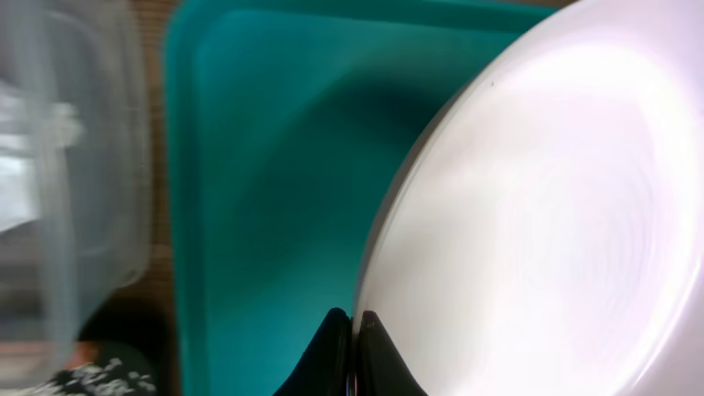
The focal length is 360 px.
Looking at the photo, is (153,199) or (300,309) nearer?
(153,199)

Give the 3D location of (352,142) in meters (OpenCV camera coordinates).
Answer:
(0.000, -0.038, 0.242)

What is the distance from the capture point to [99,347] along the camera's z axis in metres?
0.249

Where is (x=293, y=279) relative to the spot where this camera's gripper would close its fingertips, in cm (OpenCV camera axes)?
(-4.3, 2.6, 16.7)

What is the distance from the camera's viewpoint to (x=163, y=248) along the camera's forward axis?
247 mm

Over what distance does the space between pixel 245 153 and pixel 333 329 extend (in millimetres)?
181

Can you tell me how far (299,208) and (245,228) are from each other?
0.040 m

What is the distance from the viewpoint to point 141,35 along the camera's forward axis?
0.214 m

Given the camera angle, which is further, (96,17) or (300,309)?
(300,309)

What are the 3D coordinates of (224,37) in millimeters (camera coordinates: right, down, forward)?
(-78, -99, 218)

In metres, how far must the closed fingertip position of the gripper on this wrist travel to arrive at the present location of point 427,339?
0.025

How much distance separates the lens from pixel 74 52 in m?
0.203

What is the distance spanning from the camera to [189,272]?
243 mm

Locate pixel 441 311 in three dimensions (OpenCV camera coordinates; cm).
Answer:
(2.6, 3.3, 10.3)

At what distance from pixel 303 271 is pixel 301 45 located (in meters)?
0.154

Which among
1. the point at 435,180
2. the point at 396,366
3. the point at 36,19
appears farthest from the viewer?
the point at 36,19

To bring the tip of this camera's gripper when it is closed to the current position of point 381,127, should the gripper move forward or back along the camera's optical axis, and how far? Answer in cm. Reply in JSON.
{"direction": "forward", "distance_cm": 14.6}

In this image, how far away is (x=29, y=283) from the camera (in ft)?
0.755

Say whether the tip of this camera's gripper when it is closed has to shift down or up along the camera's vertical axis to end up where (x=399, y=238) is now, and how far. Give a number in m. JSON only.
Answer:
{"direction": "up", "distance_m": 0.023}

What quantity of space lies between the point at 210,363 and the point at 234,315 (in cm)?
4.6

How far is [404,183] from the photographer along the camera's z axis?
88mm

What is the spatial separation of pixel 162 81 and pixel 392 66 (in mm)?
145

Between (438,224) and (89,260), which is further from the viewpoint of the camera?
(89,260)

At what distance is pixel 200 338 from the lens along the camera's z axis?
0.261 meters

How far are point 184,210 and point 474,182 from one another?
19.6cm

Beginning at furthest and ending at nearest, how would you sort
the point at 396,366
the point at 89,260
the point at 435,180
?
the point at 89,260 → the point at 435,180 → the point at 396,366

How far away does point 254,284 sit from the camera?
0.260m
